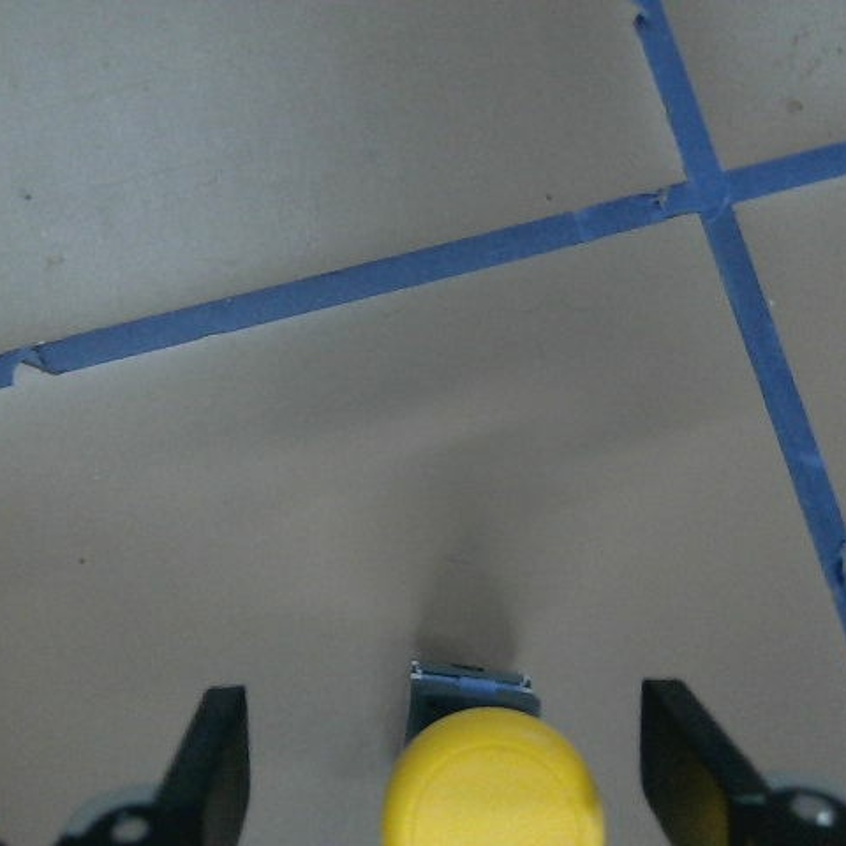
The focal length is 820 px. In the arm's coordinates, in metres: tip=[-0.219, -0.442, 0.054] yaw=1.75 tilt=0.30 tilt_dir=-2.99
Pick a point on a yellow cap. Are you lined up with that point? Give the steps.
Yellow cap: pixel (489, 776)
Spot straight below the gripper: (442, 724)
Error right in the picture: about 0.007 m
Error up in the picture: about -0.007 m
Picture right, in the arm's axes = (cos(yaw), sin(yaw)) = (cos(1.75), sin(1.75)) = (-0.178, 0.984)
Picture up, in the arm's axes = (-sin(yaw), cos(yaw)) = (-0.984, -0.178)
Move = error right * picture right + error up * picture up = 0.007 * (-0.178, 0.984) + (-0.007) * (-0.984, -0.178) = (0.006, 0.008) m
Target = tip + move = (-0.219, -0.442) + (0.006, 0.008) = (-0.213, -0.434) m
Length of the move = sqrt(0.006^2 + 0.008^2) = 0.010 m
Lined up (within 0.02 m)? 0.010 < 0.02, so yes
